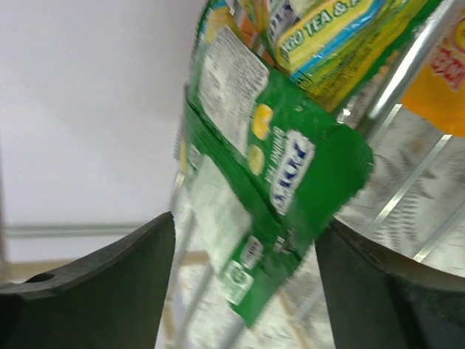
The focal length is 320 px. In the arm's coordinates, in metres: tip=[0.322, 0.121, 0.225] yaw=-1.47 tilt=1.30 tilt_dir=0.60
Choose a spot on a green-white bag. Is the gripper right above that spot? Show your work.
Green-white bag: at (261, 162)
Going straight down, the gripper lands at: (265, 219)
Offset right in the image ≈ 0.006 m
Offset up in the image ≈ 0.027 m
Image right, in the arm's axes = (cos(yaw), sin(yaw)) = (cos(-1.47), sin(-1.47)) = (0.101, -0.995)
Image up, in the arm's axes = (-sin(yaw), cos(yaw)) = (0.995, 0.101)
Move = offset right × image right + offset up × image up = 0.006 × (0.101, -0.995) + 0.027 × (0.995, 0.101) = (0.027, -0.003) m
New position = tip + move = (0.322, 0.121) + (0.027, -0.003) = (0.349, 0.118) m
Length of the move = √(0.027² + (-0.003)²) = 0.027 m
Lined up (within 0.02 m)? 0.027 ≥ 0.02, so no
